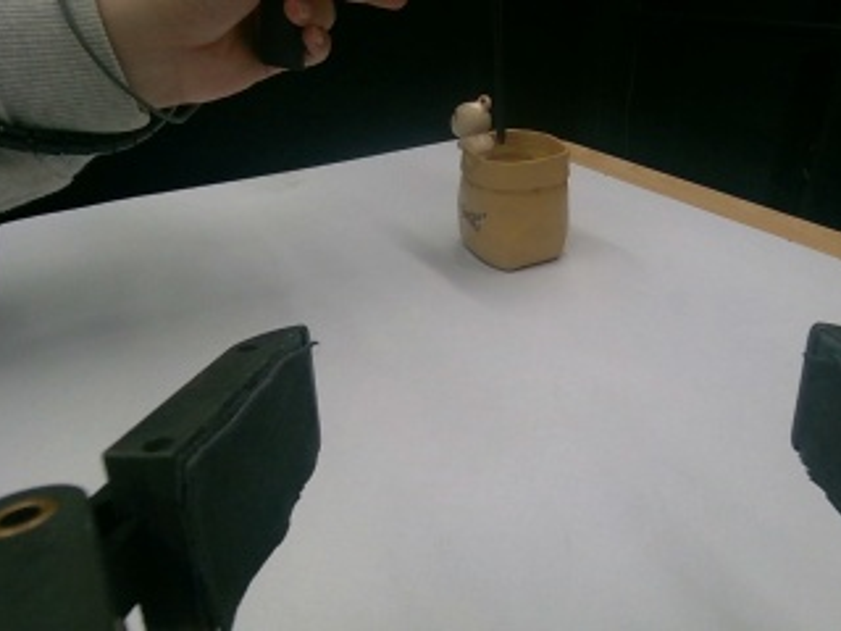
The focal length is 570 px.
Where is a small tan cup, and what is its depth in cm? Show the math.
Position in the image: (513, 206)
Opposite edges: (458, 197), (566, 202)
Span in pixels = sqrt((566 - 458)**2 + (202 - 197)**2) = 108 px
Real span ~ 7.4 cm
Distance = focal length * real span / span in pixels = 570 * 7.4 / 108 = 39.1 cm
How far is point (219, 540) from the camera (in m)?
0.064
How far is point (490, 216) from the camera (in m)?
0.379
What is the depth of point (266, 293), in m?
0.369
